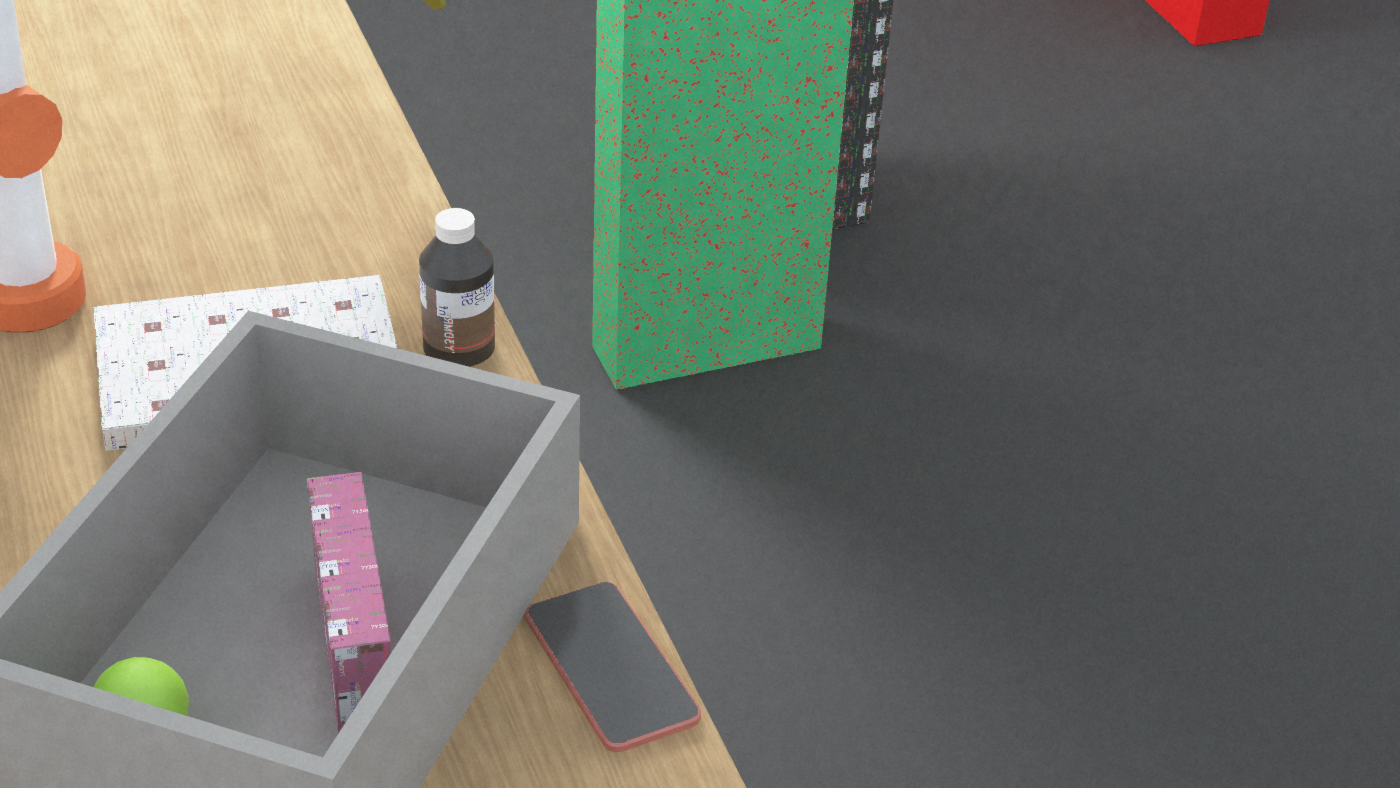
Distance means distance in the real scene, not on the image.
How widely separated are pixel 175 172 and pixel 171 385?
0.335 m

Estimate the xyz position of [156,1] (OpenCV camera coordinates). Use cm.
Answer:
(-54.2, -39.2, 219.5)

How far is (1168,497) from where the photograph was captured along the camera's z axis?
9.208ft

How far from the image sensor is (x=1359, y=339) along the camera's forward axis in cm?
308.9

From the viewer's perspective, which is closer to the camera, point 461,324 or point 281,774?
point 281,774

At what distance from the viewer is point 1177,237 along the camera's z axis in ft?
10.729

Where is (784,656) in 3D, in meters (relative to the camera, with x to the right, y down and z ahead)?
(0.098, 0.305, 2.557)

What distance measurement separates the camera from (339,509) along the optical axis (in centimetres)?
148.0

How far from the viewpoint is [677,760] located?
144.0cm

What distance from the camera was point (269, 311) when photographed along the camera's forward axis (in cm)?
176.7

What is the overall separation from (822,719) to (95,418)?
1.056 meters

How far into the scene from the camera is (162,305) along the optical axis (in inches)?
69.58

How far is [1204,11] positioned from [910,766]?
5.713 feet

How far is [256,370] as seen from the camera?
1.610 metres

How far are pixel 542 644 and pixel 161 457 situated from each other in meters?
0.289

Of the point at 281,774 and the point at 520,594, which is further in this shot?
the point at 520,594

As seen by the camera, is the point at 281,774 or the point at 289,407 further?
the point at 289,407
